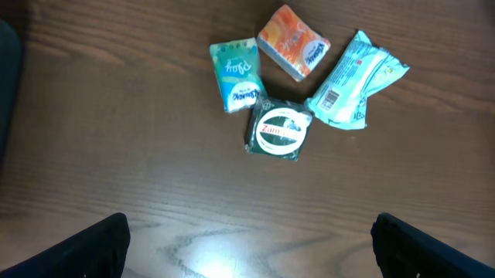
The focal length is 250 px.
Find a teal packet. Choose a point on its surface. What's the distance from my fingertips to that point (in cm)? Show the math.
Where the fingertips would meet: pixel (247, 228), depth ≈ 9.5 cm
Teal packet: pixel (368, 69), depth ≈ 29.0 cm
Forward = object depth - fingertip depth = 29.0 - 9.5 = 19.5 cm
Right of the fingertips ≈ 13.9 cm
Down from the fingertips ≈ -11.5 cm
Total distance = √(forward² + right² + down²) = √(19.5² + 13.9² + (-11.5)²) = 26.6 cm
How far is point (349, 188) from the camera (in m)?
0.327
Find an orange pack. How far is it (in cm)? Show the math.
Pixel: (289, 42)
Opposite edges: (267, 22), (316, 64)
Apparent size = √((316 - 267)² + (64 - 22)²) = 65 px
Physical size ≈ 7.3 cm
Distance from the camera = focal length × physical size / apparent size = 250 × 7.3 / 65 = 28.1 cm
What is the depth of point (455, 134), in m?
0.347
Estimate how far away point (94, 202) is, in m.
0.287
